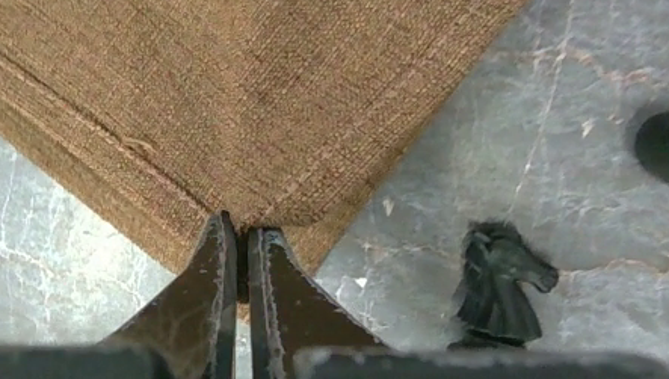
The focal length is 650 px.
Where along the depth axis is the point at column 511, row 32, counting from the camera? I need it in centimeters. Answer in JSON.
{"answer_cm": 18.2}

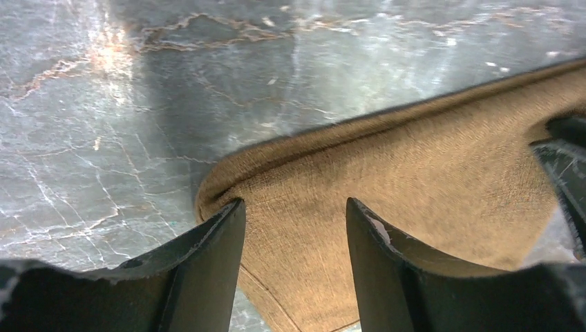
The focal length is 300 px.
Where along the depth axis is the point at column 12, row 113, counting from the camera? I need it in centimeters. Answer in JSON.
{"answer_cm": 9.9}

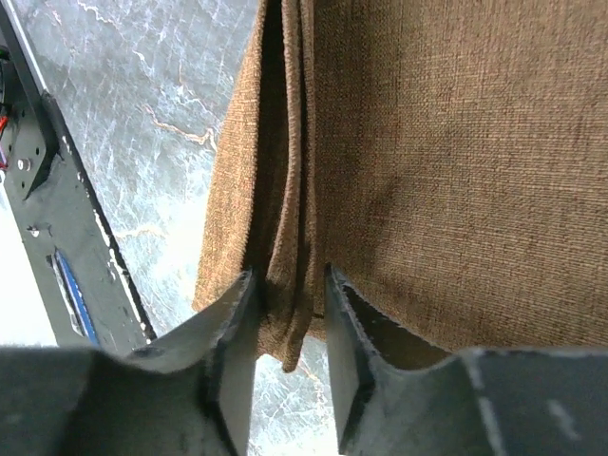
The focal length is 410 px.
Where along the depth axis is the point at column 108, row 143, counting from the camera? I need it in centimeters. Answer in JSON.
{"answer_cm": 26.5}

